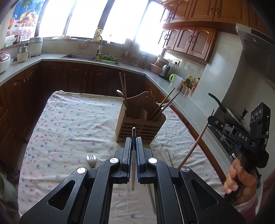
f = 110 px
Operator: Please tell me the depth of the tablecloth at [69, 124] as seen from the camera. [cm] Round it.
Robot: 35 cm.
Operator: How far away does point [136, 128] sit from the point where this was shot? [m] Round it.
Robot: 0.35 m.
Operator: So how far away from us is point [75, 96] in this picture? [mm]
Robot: 512 mm.
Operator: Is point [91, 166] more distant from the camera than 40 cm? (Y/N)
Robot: N.
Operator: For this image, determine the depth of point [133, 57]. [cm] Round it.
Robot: 149 cm.
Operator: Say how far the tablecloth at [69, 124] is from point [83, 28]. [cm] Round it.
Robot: 189 cm.
